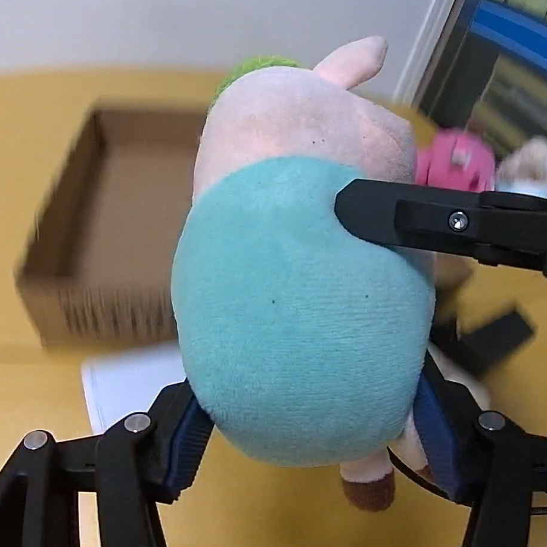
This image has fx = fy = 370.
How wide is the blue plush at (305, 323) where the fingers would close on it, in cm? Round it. 8 centimeters
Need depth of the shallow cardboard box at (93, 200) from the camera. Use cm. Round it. 38 centimeters
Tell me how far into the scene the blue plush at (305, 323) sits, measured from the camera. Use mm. 88 millimeters
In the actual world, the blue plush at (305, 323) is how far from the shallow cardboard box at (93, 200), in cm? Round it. 39 centimeters
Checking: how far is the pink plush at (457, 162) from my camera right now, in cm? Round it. 56 centimeters
